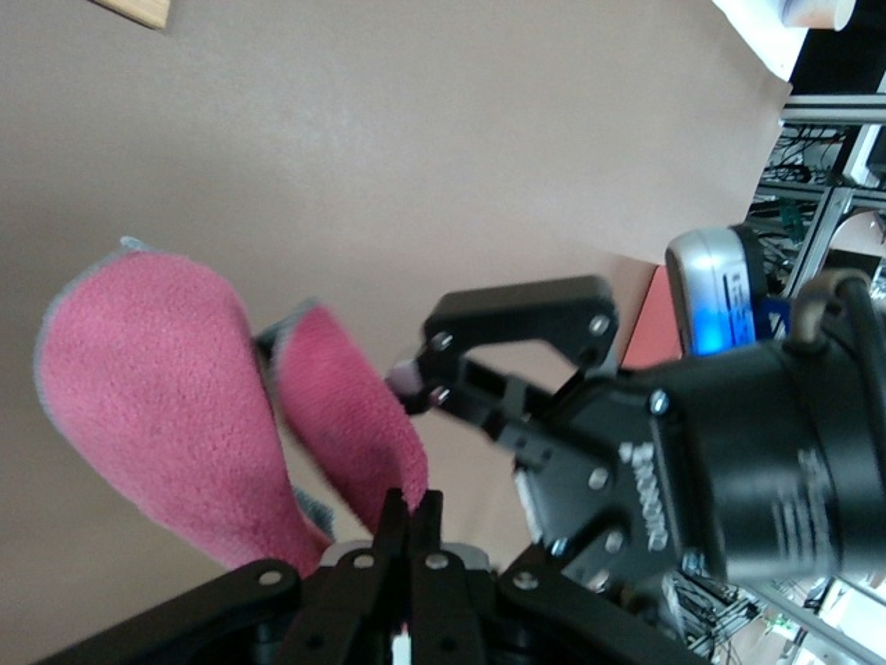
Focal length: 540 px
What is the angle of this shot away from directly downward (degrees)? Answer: 44 degrees
